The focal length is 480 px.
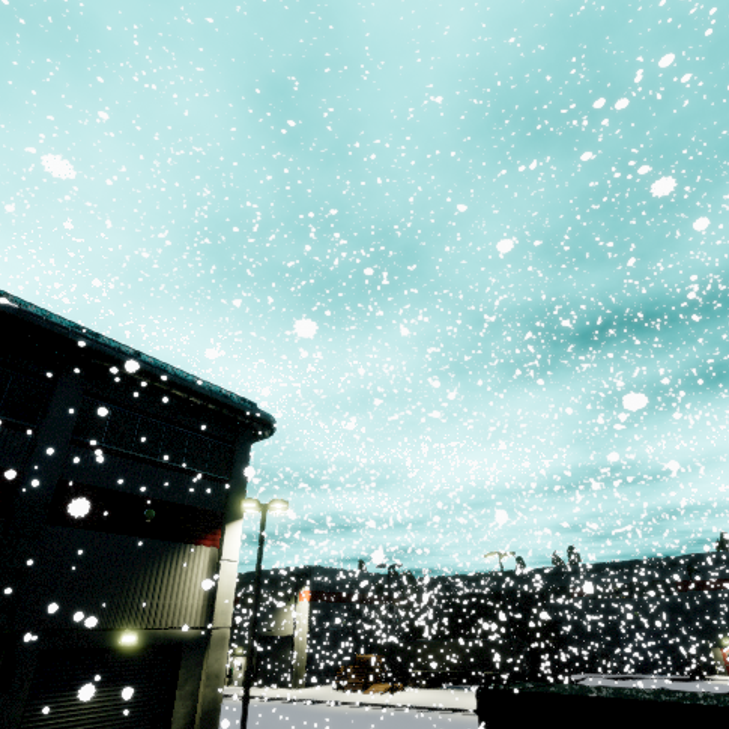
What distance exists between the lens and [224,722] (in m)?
9.17

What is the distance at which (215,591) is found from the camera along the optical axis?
19.9 meters

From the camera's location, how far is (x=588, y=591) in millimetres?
3807

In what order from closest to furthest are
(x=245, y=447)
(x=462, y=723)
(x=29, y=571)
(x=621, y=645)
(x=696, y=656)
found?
(x=29, y=571) → (x=245, y=447) → (x=462, y=723) → (x=696, y=656) → (x=621, y=645)

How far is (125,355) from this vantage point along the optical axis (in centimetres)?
1847

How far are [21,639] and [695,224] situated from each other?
62.7ft

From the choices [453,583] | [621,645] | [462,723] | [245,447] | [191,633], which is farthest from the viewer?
[453,583]

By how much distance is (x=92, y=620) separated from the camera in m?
8.01

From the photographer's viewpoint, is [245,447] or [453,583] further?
[453,583]

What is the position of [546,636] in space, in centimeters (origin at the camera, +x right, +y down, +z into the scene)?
(1754, 2619, 4538)

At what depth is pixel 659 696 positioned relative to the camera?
939cm

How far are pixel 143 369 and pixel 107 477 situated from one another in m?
4.14

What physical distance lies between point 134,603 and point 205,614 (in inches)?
121

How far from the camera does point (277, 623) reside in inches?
2003

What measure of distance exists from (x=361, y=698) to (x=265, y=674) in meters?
16.1

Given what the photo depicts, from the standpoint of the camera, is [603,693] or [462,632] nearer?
[603,693]

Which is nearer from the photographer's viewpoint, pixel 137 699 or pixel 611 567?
pixel 137 699

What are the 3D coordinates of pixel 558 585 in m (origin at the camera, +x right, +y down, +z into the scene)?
(23.06, 26.26, 55.94)

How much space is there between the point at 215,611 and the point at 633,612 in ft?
163

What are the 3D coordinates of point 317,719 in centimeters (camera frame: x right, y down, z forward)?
(-296, 2295, 3119)

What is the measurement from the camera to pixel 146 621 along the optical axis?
1758cm

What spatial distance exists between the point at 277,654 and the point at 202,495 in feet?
123

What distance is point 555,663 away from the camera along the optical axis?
45.5 meters
